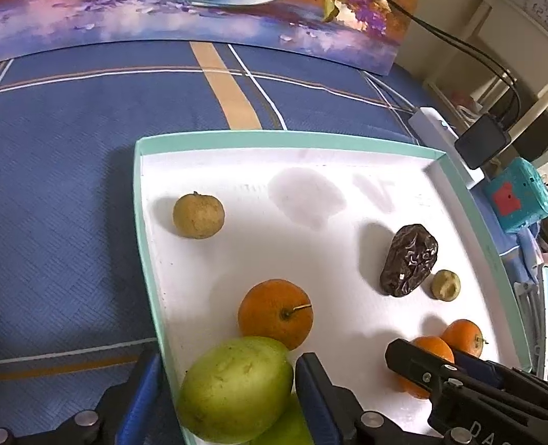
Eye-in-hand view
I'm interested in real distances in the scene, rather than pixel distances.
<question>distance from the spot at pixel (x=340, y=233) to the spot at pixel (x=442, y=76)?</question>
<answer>547 millimetres.</answer>
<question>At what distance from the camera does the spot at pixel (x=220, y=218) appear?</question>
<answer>163 millimetres.</answer>
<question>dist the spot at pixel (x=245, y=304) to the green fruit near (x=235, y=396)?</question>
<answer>57 millimetres.</answer>
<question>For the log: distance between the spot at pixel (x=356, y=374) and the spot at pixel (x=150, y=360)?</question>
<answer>125 millimetres.</answer>
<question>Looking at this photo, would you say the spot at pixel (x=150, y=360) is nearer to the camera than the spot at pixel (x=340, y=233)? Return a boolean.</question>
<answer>True</answer>
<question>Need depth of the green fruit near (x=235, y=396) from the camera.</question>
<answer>87 millimetres.</answer>
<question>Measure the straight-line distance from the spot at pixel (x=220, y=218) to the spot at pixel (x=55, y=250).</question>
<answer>91 millimetres.</answer>
